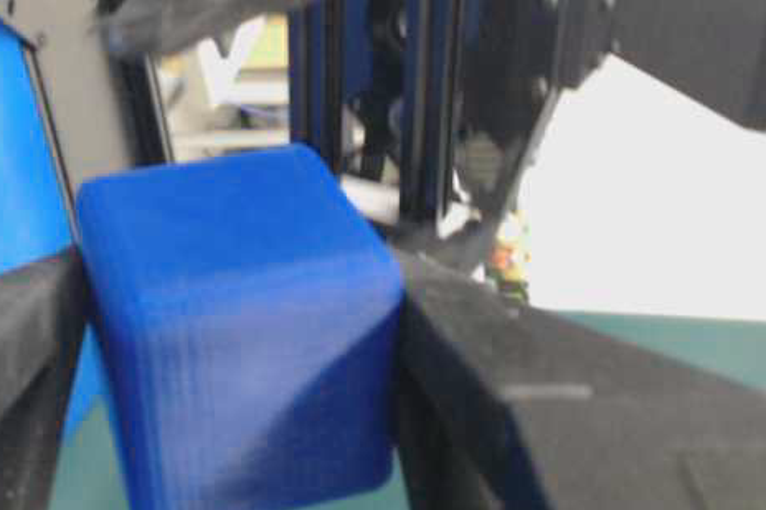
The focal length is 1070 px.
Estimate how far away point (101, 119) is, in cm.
76.1
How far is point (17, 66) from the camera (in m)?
0.65
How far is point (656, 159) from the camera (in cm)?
291.4
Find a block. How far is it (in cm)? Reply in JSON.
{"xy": [241, 325], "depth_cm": 13.2}
